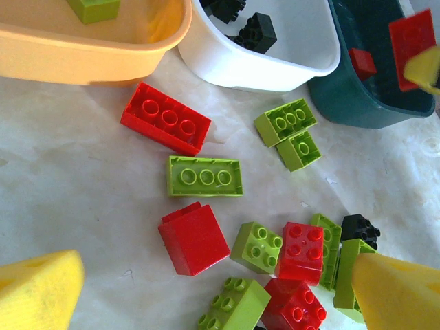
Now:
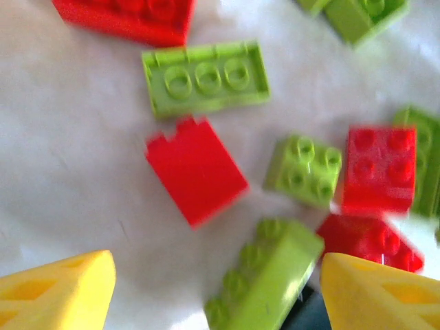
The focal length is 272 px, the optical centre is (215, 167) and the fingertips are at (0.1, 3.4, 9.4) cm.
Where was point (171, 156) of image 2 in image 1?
[185, 226]
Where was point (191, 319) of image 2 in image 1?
out of view
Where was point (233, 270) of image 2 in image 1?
[207, 313]
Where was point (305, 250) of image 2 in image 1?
[260, 300]
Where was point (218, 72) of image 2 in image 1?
[213, 173]
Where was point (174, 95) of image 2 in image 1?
[184, 182]
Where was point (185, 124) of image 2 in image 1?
[194, 204]
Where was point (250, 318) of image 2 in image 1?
out of view
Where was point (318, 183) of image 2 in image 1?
[268, 257]
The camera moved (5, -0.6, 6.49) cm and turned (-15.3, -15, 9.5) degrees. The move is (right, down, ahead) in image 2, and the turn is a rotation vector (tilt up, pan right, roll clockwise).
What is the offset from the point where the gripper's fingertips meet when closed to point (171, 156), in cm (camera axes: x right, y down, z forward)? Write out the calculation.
In image 1: (185, 226)
Lens distortion: small
Corrected for the turn = (185, 226) rotated by (15.3, 15, -9.5) degrees = (261, 151)
Parallax in x = 261 - 171 = 90 px
Pixels from centre = 261 - 215 = 46 px
Depth = (focal length · move right - pixels from centre · move ahead) / parallax = (272 · 5 - 46 · 6.49) / 90 = (1360 - 298.54) / 90 = 1061.46 / 90 = 11.8 cm
Right of the camera = (x - centre x) · depth / focal length = (171 - 215) · 11.8 / 272 = -1.9 cm
Down from the camera = (y - centre y) · depth / focal length = (156 - 167) · 11.8 / 272 = -0.5 cm
From the fingertips = (right, down, depth) - fingertips = (-1.9, -0.5, 11.8) - (0.1, 3.4, 9.4) = (-2.0, -3.9, 2.4) cm
Between the fingers? no
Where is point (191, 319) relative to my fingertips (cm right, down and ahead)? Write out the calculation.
In image 1: out of view, so can't triangulate
Depth ≈ 14.0 cm
Right of the camera = (x - centre x) · depth / focal length = (191 - 215) · 14.0 / 272 = -1.2 cm
Down from the camera = (y - centre y) · depth / focal length = (319 - 167) · 14.0 / 272 = 7.8 cm
From the fingertips = (right, down, depth) - fingertips = (-1.2, 7.8, 14.0) - (0.1, 3.4, 9.4) = (-1.3, 4.4, 4.6) cm
Between the fingers? no
